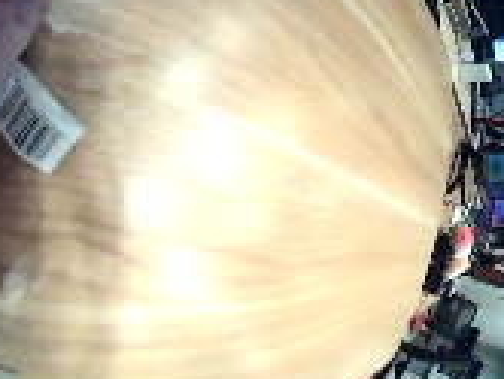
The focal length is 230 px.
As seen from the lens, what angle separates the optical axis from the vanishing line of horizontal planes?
58°

